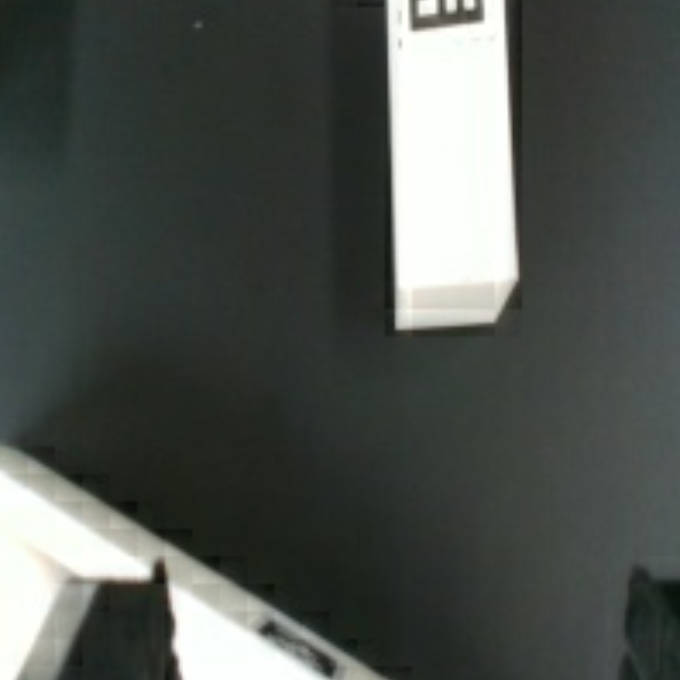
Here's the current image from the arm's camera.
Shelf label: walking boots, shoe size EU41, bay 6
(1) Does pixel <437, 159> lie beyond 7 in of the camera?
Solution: no
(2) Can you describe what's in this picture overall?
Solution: A long white block with a black-and-white square marker lies on a dark, plain surface. Part of another white object with its own dark patterned marker shows in the lower left corner. Dark gripper fingers show along the bottom edge.
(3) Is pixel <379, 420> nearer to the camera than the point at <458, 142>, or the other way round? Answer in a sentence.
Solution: The point at <458, 142> is closer to the camera.
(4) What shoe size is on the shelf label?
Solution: The shoe size on the label is EU41.
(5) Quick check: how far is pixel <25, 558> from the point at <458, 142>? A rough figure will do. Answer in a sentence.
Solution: That's roughly 5 in.
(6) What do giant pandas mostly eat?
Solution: Bamboo
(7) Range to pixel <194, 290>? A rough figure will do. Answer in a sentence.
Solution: It's about 7 in away.
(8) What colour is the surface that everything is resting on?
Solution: The surface is dark grey, close to black.
